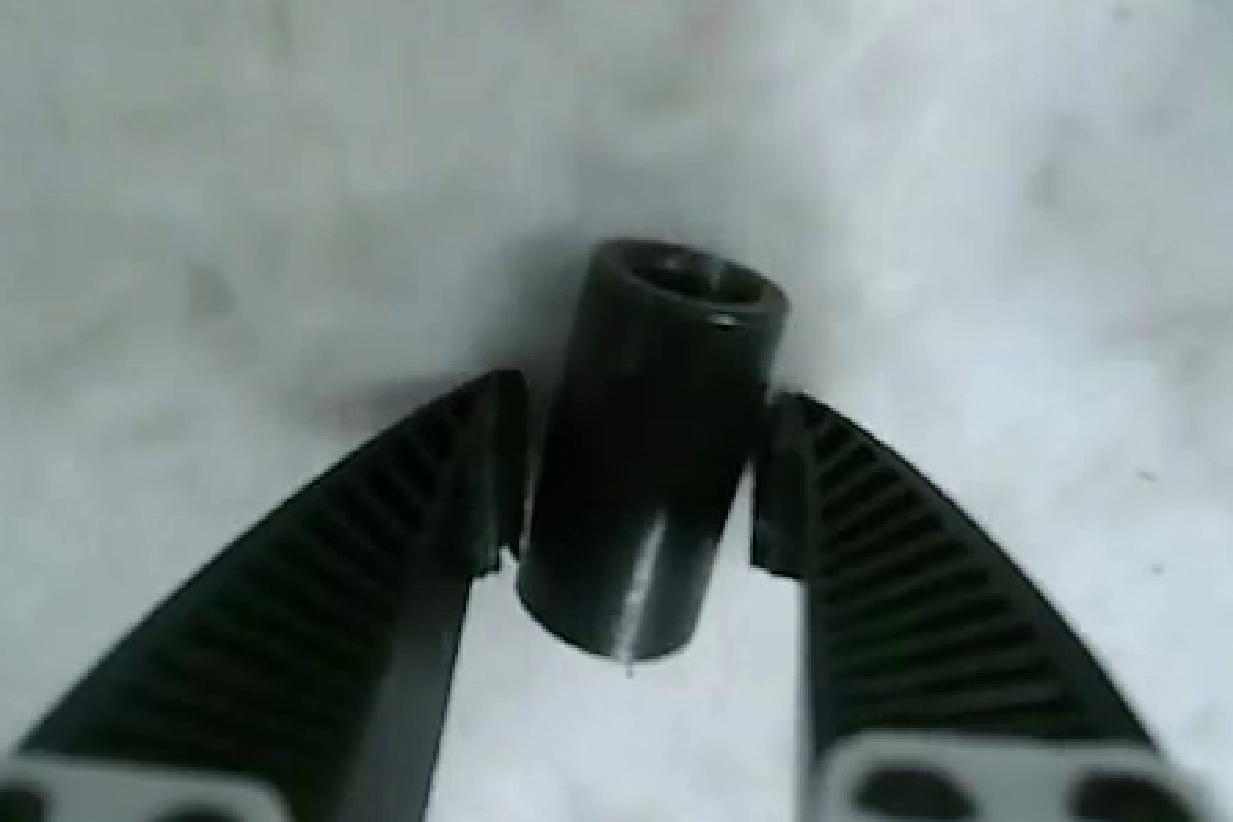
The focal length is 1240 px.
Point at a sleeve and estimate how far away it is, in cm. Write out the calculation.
Pixel: (649, 428)
Edge pixels: (596, 653), (704, 251)
Apparent size = sqrt((704 - 596)**2 + (653 - 251)**2) = 416 px
True size ~ 4.1 cm
Depth = focal length * true size / apparent size = 1240 * 4.1 / 416 = 12.2 cm
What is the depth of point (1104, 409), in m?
0.13
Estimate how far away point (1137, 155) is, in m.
0.12
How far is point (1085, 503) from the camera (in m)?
0.13
